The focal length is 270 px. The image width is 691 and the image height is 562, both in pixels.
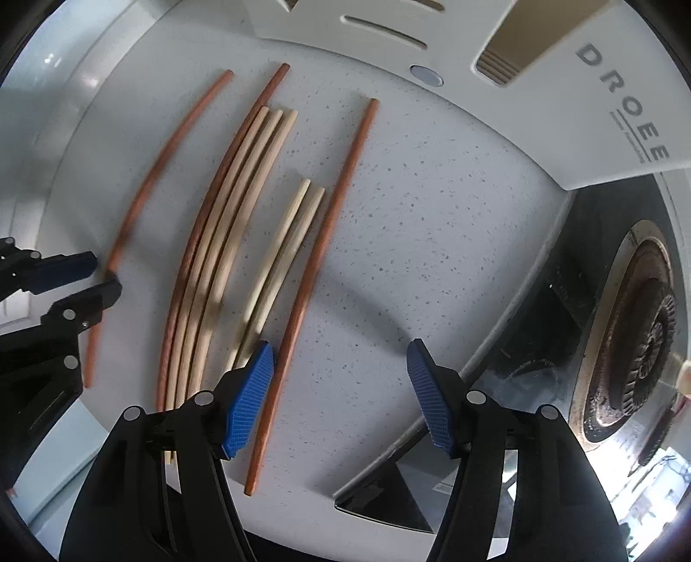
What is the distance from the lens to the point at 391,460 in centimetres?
11.4

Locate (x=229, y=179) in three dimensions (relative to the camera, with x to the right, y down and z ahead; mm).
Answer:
(-49, -46, 101)

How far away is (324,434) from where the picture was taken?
0.375 ft

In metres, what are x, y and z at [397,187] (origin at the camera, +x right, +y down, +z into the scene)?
(0.022, -0.039, 0.100)

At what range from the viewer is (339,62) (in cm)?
9.2

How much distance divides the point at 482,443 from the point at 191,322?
127mm

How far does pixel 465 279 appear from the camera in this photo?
105 millimetres

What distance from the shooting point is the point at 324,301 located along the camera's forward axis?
0.11 meters

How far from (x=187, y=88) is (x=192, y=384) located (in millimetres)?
155

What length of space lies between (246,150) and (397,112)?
6.8 cm

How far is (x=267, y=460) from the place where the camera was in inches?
4.62

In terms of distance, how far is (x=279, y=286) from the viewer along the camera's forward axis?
10.8 centimetres

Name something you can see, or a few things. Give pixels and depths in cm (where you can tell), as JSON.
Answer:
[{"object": "outer brown chopstick", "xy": [325, 233], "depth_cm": 10.2}, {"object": "white plastic holder", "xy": [540, 108]}, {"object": "rusty burner ring", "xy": [639, 329]}]

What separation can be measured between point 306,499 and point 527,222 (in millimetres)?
197

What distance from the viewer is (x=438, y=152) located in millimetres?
98
